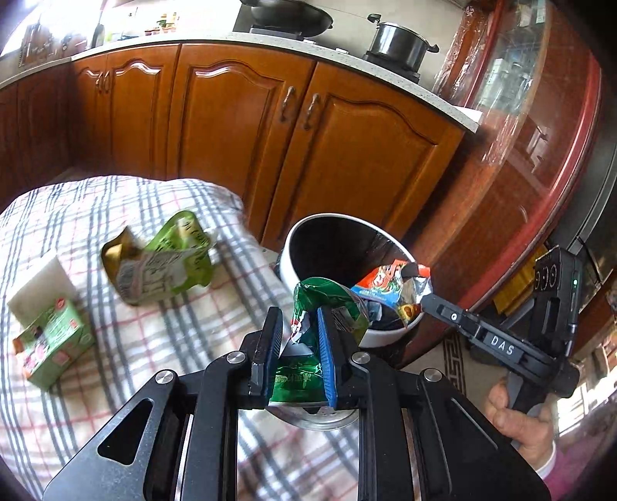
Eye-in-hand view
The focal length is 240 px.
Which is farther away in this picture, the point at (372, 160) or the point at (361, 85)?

The point at (372, 160).

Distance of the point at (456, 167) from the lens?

61cm.

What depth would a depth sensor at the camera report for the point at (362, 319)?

13cm.

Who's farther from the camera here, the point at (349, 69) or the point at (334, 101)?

The point at (334, 101).

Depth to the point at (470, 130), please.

45cm.

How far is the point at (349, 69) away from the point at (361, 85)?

5cm.

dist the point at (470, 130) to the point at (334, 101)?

38cm.

